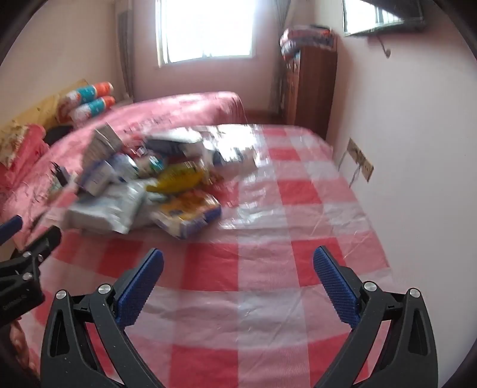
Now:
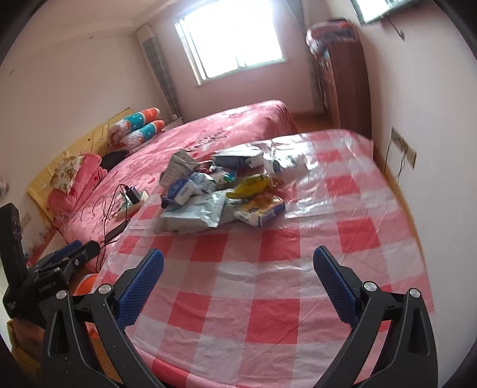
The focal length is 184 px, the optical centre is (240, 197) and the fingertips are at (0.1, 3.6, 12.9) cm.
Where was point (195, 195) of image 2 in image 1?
[112, 183]
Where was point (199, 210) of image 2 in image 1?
[109, 205]
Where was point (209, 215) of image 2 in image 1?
[117, 215]
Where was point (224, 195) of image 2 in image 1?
[144, 189]
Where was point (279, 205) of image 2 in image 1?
[213, 210]
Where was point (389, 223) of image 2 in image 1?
[360, 247]
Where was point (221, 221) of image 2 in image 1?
[134, 223]
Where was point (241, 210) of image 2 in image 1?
[160, 212]
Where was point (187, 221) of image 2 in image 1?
[92, 219]
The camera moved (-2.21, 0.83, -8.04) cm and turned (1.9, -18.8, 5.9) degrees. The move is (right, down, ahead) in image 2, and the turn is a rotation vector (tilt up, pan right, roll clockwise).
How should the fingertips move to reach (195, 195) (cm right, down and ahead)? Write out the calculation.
In image 1: (112, 183)
Lens distortion: too large to triangulate
Depth by eye ≈ 36.0 cm
Right of the camera = (x - centre x) × depth / focal length = (195 - 240) × 36.0 / 184 = -8.8 cm
Down from the camera = (y - centre y) × depth / focal length = (195 - 197) × 36.0 / 184 = -0.4 cm
From the fingertips = (right, down, depth) - fingertips = (-8.8, -0.4, 36.0) - (0.1, 3.6, 12.9) = (-8.9, -4.0, 23.1) cm
If I closed now, would that point be between the fingertips? no
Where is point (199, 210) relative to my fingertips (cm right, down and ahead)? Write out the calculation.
In image 1: (109, 205)
Lens distortion: too large to triangulate
Depth by eye ≈ 30.7 cm
Right of the camera = (x - centre x) × depth / focal length = (199 - 240) × 30.7 / 184 = -6.8 cm
Down from the camera = (y - centre y) × depth / focal length = (210 - 197) × 30.7 / 184 = 2.2 cm
From the fingertips = (right, down, depth) - fingertips = (-6.8, 2.2, 30.7) - (0.1, 3.6, 12.9) = (-6.9, -1.4, 17.8) cm
If I closed now, would that point be between the fingertips? no
